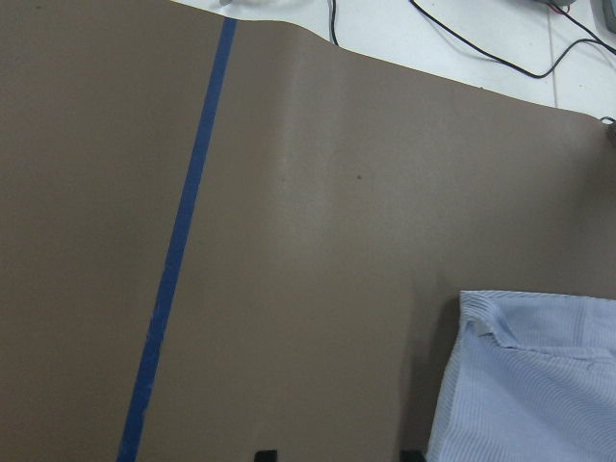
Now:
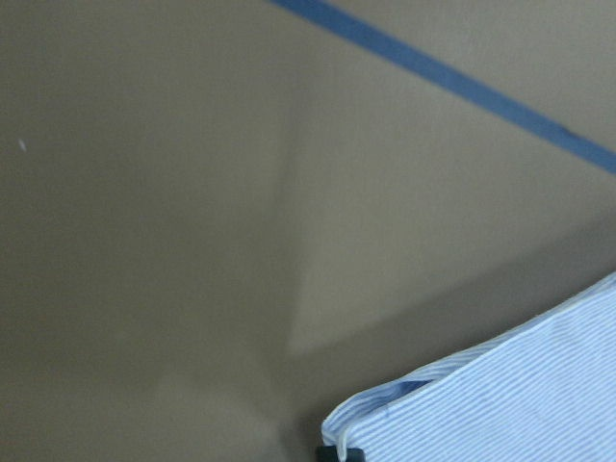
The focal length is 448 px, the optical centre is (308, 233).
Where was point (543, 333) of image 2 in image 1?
out of view
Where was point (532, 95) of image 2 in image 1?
out of view
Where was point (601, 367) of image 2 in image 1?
out of view
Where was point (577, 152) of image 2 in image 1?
out of view
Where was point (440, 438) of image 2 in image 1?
out of view
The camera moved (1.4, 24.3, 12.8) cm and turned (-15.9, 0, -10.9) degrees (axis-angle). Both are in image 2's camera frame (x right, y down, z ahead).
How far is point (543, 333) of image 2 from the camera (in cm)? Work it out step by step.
In image 1: out of view, so can't triangulate
Depth ≈ 20.5 cm
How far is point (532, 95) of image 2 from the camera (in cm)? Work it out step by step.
In image 1: out of view, so can't triangulate
Depth ≈ 20.3 cm
